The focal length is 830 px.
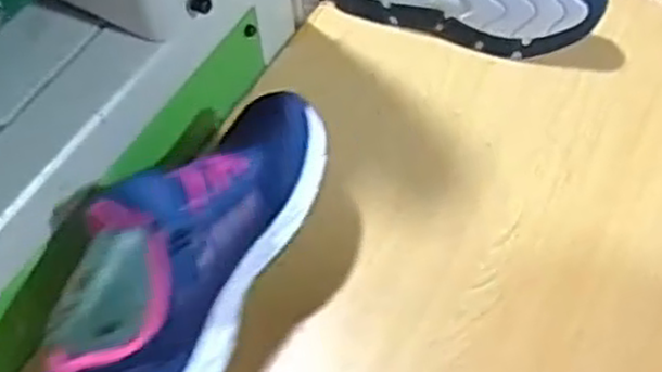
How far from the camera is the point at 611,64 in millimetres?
713

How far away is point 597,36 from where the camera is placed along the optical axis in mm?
726

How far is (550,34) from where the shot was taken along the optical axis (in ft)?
2.29

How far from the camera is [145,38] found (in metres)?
0.58

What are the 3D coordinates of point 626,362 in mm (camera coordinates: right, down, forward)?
(211, 127, 580)

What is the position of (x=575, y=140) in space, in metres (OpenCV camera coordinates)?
(0.203, -0.038, 0.671)

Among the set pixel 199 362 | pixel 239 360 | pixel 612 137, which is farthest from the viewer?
pixel 612 137

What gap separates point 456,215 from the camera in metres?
0.65

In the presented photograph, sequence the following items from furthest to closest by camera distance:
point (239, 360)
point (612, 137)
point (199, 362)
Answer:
point (612, 137)
point (239, 360)
point (199, 362)

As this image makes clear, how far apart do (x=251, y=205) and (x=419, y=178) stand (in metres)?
0.16

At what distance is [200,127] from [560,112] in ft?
0.98

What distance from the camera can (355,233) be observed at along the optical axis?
64.3 cm

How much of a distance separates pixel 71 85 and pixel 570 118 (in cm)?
38.9

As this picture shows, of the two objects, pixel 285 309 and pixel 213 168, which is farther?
pixel 285 309

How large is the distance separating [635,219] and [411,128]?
7.68 inches

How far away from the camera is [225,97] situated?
0.69 metres

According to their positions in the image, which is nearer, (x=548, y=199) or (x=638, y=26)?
(x=548, y=199)

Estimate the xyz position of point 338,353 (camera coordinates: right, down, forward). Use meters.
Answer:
(0.006, 0.117, 0.595)

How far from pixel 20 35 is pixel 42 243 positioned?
14.9 centimetres

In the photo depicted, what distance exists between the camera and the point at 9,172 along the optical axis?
535mm

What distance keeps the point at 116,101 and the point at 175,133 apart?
0.298 feet

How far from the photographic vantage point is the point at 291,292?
623 millimetres

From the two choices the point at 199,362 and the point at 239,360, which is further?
the point at 239,360
